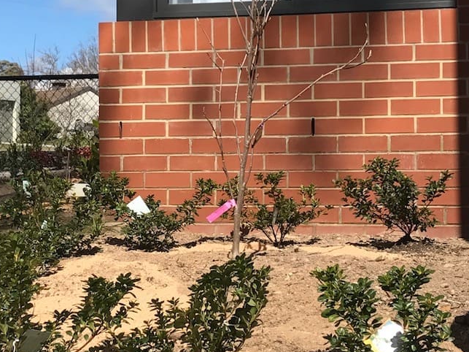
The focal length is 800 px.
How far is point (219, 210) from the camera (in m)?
4.824
